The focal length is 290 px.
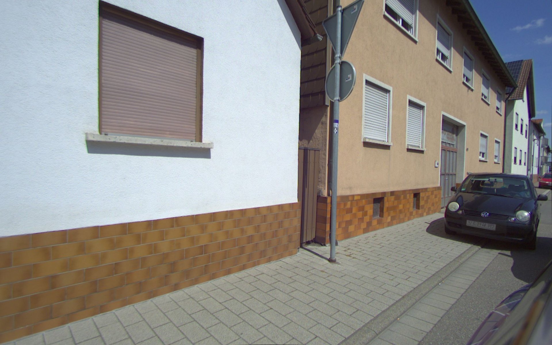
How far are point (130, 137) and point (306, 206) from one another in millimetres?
3079

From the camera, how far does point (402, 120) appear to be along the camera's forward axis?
7.57 m

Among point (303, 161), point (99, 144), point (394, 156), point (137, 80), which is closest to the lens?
point (99, 144)

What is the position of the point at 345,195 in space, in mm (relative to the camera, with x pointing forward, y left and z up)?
(5578, -1436, -488)

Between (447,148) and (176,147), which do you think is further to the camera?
(447,148)

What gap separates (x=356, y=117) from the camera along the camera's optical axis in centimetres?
594

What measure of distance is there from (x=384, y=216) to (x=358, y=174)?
1.48 meters

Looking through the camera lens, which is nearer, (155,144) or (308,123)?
(155,144)

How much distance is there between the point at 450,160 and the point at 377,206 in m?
6.81

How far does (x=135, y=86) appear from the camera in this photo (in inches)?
116

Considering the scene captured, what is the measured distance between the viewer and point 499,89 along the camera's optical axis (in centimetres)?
1750

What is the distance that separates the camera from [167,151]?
3136 mm

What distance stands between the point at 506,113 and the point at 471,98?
944 centimetres

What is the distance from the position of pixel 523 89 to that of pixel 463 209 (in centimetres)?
2269

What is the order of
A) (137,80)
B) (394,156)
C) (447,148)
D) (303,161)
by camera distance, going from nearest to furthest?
1. (137,80)
2. (303,161)
3. (394,156)
4. (447,148)

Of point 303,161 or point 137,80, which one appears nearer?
point 137,80

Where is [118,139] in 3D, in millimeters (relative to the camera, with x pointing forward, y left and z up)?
(2738, 1473, 275)

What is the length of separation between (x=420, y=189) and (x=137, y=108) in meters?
8.00

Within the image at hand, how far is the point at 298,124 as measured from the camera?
469 centimetres

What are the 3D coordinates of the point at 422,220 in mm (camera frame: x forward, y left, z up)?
(7797, -4097, -1357)

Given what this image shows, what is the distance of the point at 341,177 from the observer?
5647 millimetres

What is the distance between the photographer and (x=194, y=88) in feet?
11.3

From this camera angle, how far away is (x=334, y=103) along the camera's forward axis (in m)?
5.22
